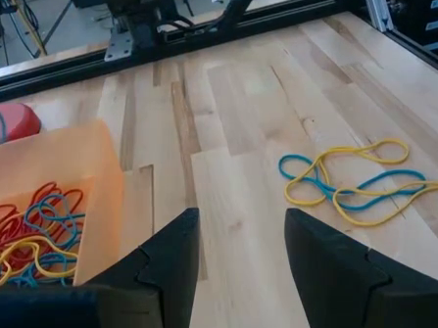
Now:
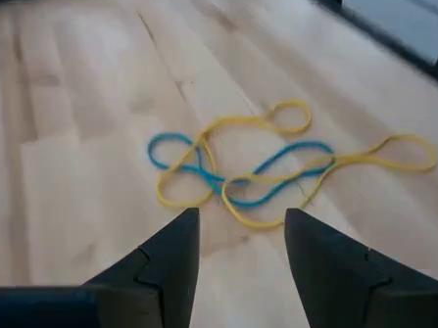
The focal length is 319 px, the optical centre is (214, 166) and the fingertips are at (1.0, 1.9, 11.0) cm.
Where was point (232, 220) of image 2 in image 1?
[340, 218]
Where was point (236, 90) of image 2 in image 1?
[347, 128]
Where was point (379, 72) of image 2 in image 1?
out of view
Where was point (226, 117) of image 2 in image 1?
[338, 147]
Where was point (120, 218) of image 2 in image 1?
[259, 207]
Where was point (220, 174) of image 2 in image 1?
[332, 186]
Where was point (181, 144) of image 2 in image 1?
[303, 163]
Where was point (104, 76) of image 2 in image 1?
[246, 112]
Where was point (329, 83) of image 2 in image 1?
[428, 127]
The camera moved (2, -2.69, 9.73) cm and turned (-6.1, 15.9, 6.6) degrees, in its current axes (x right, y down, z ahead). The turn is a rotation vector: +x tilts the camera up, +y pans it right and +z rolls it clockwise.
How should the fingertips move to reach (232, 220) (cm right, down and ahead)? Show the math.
Same point in image 1: (340, 218)
Lens distortion: small
Corrected for the turn = (340, 218) rotated by (6.1, -15.9, -6.6) degrees = (248, 172)
Disparity in y = 172 - 220 = -48 px
Pixels from centre = 172 - 166 = 6 px
Depth = (focal length * move down - pixels from centre * move ahead) / disparity = (319 * (-2.69) - 6 * 9.73) / (-48) = (-858.11 - 58.38) / (-48) = -916.49 / (-48) = 19.1 cm
Right of the camera = (x - centre x) * depth / focal length = (232 - 214) * 19.1 / 319 = 1.1 cm
Down from the camera = (y - centre y) * depth / focal length = (220 - 166) * 19.1 / 319 = 3.2 cm
Offset = (right, down, depth) - fingertips = (1.1, 3.2, 19.1) - (1.0, 1.9, 11.0) = (0.1, 1.3, 8.1) cm
Would closing now pinch that exact spot? no
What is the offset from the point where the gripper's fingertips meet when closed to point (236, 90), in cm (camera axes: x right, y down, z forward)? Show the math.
Same point in image 1: (347, 128)
Lens distortion: small, but the shift is too small to rely on once the turn is undone
Depth by eye ≈ 26.3 cm
Right of the camera = (x - centre x) * depth / focal length = (236 - 214) * 26.3 / 319 = 1.8 cm
Down from the camera = (y - centre y) * depth / focal length = (90 - 166) * 26.3 / 319 = -6.3 cm
Offset = (right, down, depth) - fingertips = (1.8, -6.3, 26.3) - (1.0, 1.9, 11.0) = (0.8, -8.2, 15.3) cm
Would closing now pinch that exact spot? no
